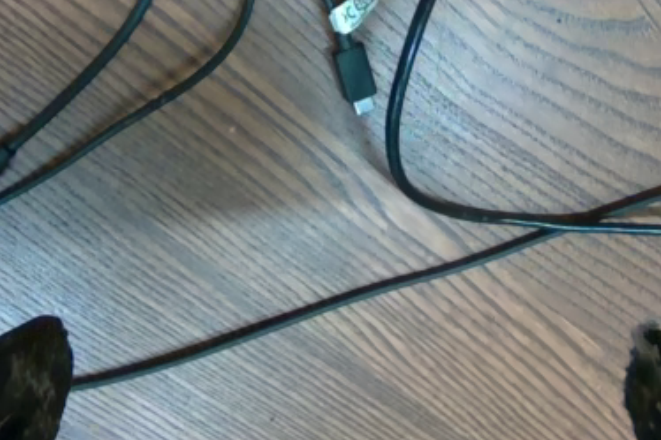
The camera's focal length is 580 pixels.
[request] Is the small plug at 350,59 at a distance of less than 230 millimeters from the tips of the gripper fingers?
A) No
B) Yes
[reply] B
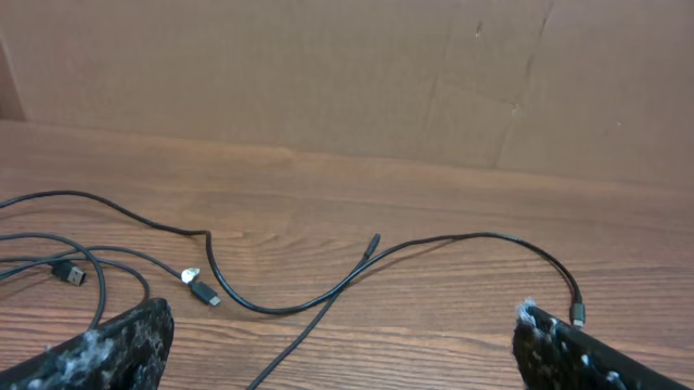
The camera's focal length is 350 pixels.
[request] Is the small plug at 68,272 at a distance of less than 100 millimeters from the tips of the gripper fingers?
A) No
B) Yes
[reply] A
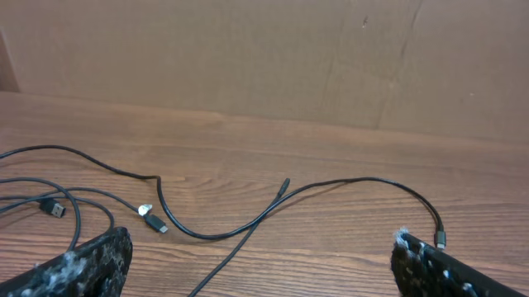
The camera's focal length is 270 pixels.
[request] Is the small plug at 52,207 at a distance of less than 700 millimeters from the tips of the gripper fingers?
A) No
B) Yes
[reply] B
